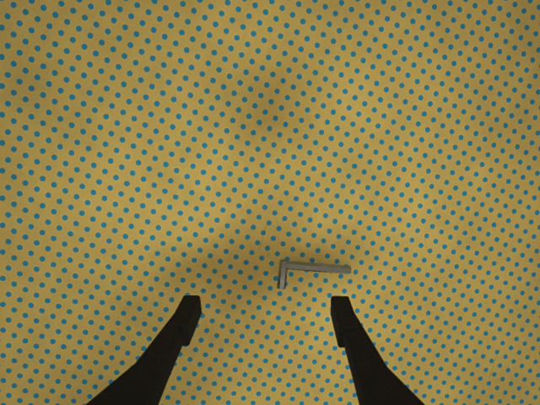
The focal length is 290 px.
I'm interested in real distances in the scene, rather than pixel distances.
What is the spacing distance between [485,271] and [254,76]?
225mm

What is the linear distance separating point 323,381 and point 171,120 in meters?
0.222

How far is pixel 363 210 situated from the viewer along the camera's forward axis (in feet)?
0.692

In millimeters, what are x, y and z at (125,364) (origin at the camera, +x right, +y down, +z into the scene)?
(-105, 117, 209)

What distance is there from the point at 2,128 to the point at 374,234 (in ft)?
0.870

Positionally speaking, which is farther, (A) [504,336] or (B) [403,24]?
(A) [504,336]

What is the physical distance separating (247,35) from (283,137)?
0.239ft

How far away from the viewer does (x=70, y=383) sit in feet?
0.679

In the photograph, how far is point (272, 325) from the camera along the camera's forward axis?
0.213m

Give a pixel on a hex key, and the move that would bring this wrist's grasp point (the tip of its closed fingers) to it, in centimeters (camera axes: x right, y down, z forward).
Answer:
(307, 267), offset (2.9, -0.8, 5.4)

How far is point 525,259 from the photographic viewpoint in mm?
222

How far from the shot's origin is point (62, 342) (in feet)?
0.671

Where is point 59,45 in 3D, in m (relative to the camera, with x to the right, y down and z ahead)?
(-0.139, -0.103, 0.190)

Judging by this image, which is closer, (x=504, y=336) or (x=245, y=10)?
(x=245, y=10)

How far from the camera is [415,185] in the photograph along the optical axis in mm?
212

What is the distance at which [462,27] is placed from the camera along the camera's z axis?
0.205m

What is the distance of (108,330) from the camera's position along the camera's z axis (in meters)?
0.206
